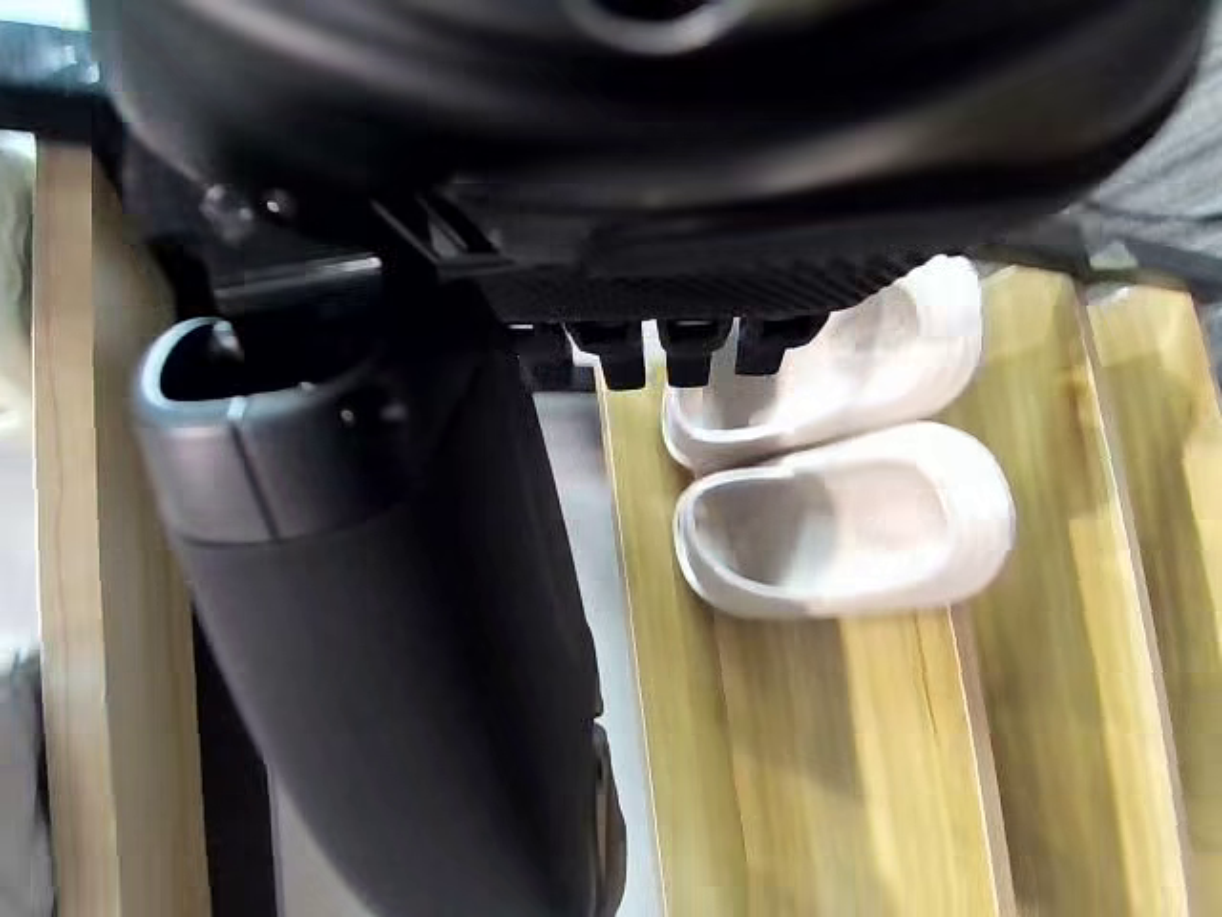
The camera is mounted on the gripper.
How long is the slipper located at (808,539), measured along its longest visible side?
16.2 cm.
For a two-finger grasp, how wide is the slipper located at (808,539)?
7.8 cm.
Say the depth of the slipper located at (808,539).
28.5 cm.
